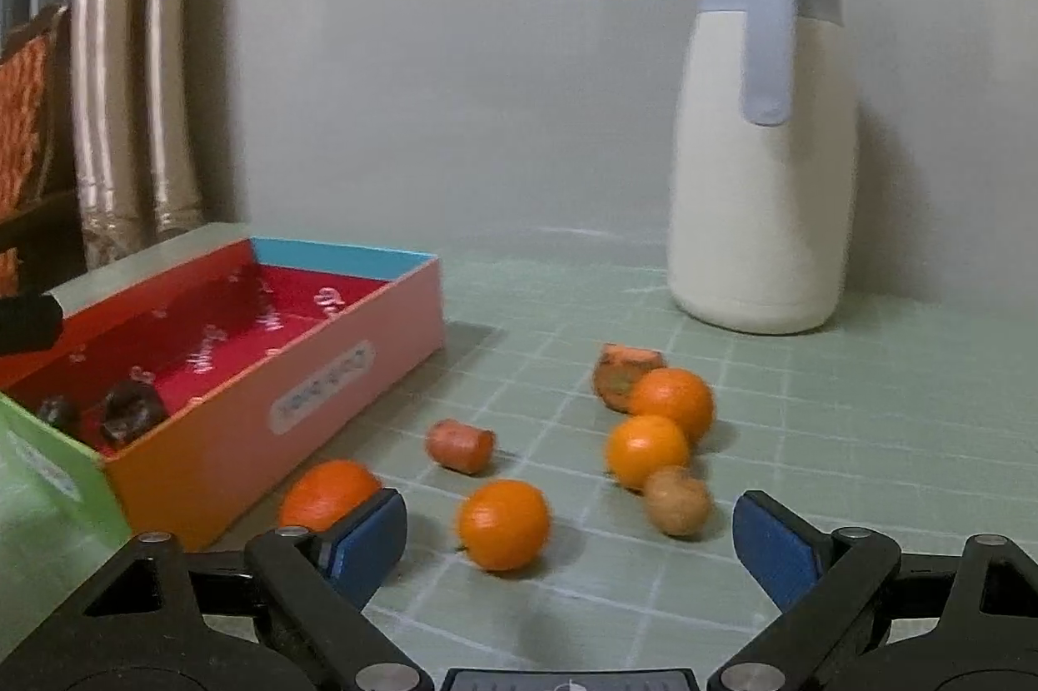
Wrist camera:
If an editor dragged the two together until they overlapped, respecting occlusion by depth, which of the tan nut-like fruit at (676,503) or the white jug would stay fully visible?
The tan nut-like fruit.
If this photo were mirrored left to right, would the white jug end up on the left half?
Yes.
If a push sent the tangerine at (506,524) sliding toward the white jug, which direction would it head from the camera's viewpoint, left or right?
Right.
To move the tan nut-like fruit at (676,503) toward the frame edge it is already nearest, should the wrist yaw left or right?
Left.
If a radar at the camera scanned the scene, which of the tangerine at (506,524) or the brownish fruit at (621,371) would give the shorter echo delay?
The tangerine.
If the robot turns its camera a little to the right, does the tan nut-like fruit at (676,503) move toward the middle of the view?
Yes.
